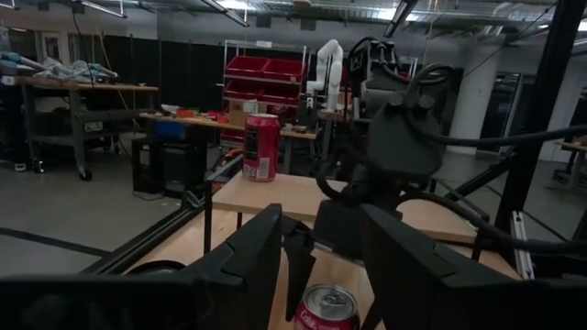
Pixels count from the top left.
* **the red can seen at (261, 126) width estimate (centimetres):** 6.4
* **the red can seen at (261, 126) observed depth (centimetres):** 53.8
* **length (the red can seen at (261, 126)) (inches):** 4.9
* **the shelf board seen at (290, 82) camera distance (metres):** 3.495
